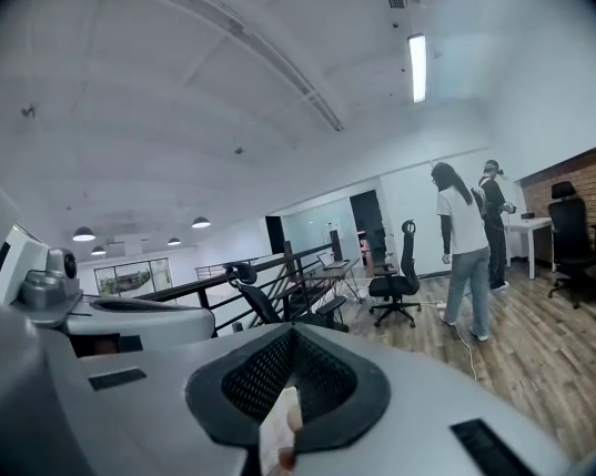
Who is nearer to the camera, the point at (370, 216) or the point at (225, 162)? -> the point at (225, 162)
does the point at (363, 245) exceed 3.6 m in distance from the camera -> yep
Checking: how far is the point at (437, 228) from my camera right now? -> 2.60 m
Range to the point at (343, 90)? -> 2.28 m
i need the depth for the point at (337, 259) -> 3.69 m
